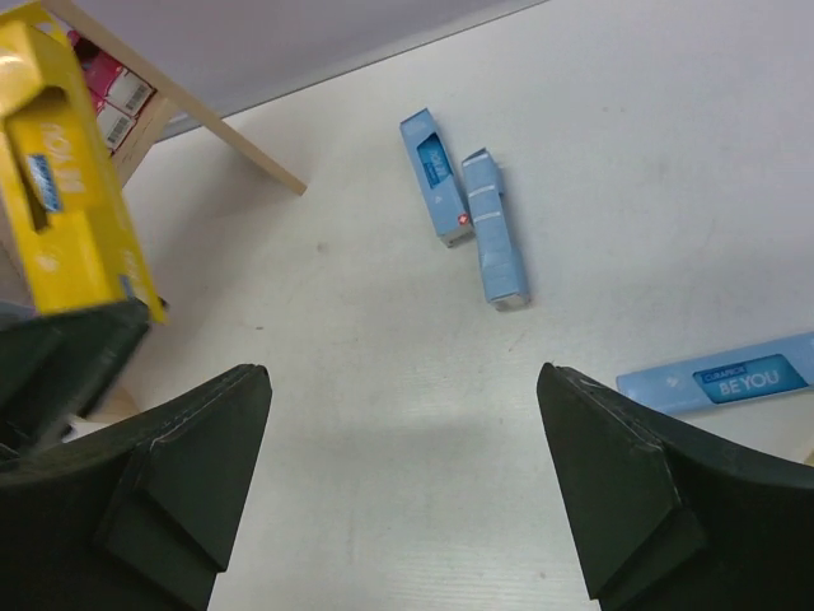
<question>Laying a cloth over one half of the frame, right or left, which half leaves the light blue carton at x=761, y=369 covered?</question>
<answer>right</answer>
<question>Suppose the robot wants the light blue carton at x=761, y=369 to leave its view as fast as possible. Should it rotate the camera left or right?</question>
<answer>left</answer>
